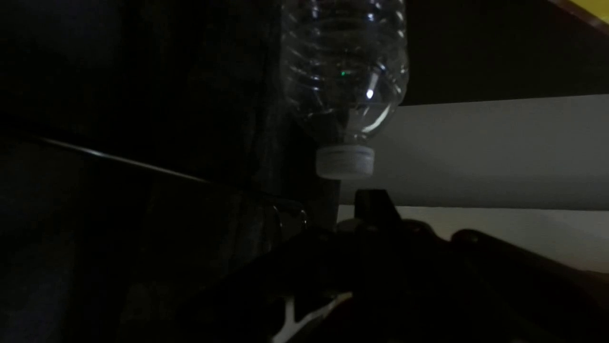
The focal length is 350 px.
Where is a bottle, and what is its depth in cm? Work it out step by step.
Position in the image: (343, 65)
Edge pixels: (283, 89), (405, 89)
Size in pixels = 405 - 283 = 122 px
True size ~ 5.8 cm
Depth = focal length * true size / size in pixels = 350 * 5.8 / 122 = 16.6 cm
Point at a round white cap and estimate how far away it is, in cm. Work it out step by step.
Position in the image: (345, 161)
Edge pixels: (316, 162), (373, 162)
Size in pixels = 373 - 316 = 57 px
True size ~ 2.6 cm
Depth = focal length * true size / size in pixels = 350 * 2.6 / 57 = 16.0 cm
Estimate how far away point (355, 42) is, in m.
0.153
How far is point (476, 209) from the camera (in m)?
0.709
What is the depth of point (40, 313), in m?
0.224
